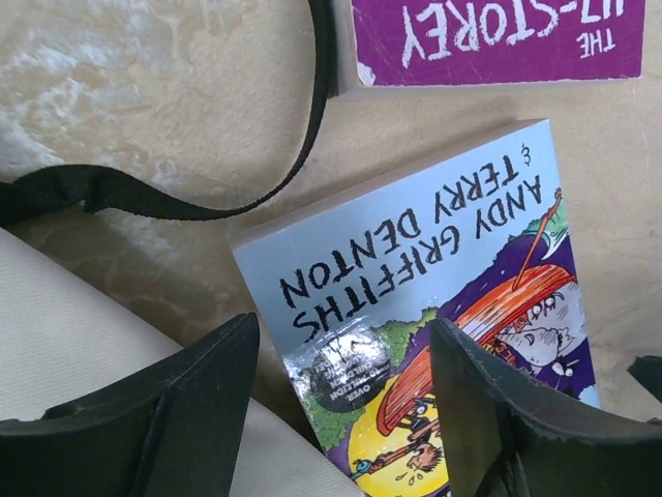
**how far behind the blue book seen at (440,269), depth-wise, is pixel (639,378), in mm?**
51

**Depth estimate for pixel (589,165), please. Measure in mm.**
201

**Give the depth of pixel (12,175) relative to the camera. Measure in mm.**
144

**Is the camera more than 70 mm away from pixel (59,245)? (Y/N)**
Y

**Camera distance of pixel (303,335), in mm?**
156

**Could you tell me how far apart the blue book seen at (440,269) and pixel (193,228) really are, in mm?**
91

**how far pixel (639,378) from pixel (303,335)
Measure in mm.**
185

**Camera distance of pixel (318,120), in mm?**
159

